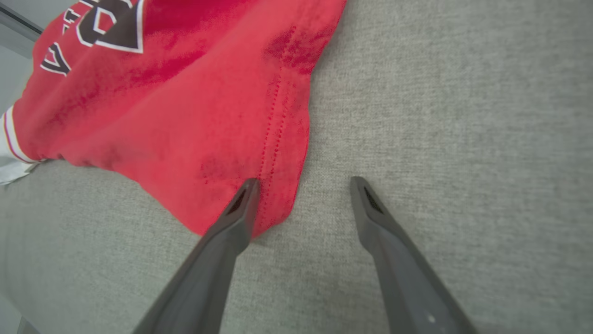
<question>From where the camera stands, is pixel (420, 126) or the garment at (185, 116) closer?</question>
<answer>pixel (420, 126)</answer>
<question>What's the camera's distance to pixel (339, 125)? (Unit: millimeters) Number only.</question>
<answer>106</answer>
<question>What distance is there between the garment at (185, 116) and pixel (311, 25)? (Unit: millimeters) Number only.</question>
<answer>79</answer>
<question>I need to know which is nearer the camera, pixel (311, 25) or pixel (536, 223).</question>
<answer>pixel (536, 223)</answer>
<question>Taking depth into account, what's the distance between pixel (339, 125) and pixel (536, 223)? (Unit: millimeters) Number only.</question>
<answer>78</answer>
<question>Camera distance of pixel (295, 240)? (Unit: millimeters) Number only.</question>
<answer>102</answer>
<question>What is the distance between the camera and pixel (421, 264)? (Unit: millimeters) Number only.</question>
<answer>66</answer>
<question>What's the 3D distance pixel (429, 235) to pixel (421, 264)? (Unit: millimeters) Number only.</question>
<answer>21</answer>
